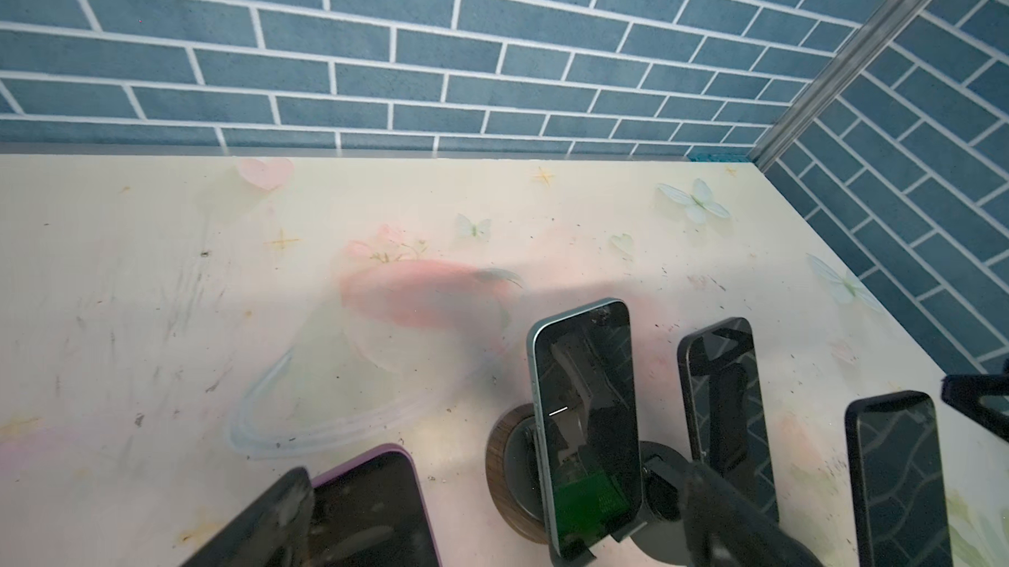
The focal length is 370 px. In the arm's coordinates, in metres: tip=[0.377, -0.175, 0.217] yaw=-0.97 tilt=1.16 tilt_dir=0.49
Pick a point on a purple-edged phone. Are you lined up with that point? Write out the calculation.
Purple-edged phone: pixel (369, 529)
Spot straight below the gripper: (434, 531)
Offset right in the picture ≈ -0.028 m
Offset up in the picture ≈ 0.000 m
Picture right, in the arm's axes = (cos(yaw), sin(yaw)) = (cos(-0.97), sin(-0.97)) = (0.565, -0.825)
Picture up, in the arm's axes = (-sin(yaw), cos(yaw)) = (0.825, 0.565)
Move = offset right × picture right + offset up × picture up = -0.028 × (0.565, -0.825) + 0.000 × (0.825, 0.565) = (-0.016, 0.023) m
Goal = tip + move = (0.377, -0.175) + (-0.016, 0.023) = (0.361, -0.152) m
Length of the move = √((-0.016)² + 0.023²) = 0.028 m
Lined up (within 0.02 m)? 0.028 ≥ 0.02, so no
